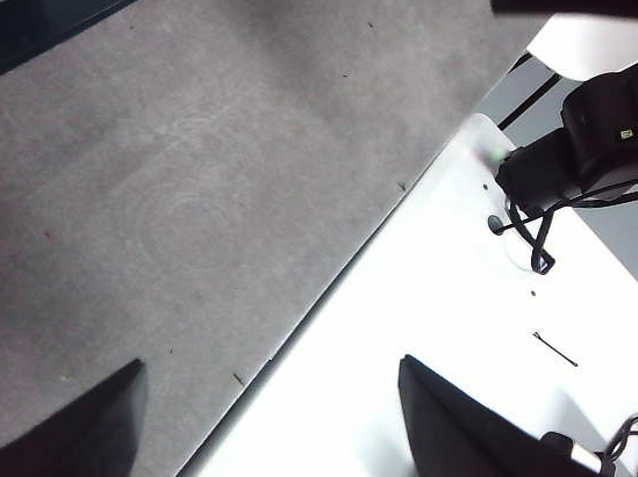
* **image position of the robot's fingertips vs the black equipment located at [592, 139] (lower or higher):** lower
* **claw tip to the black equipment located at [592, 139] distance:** 36.7 centimetres
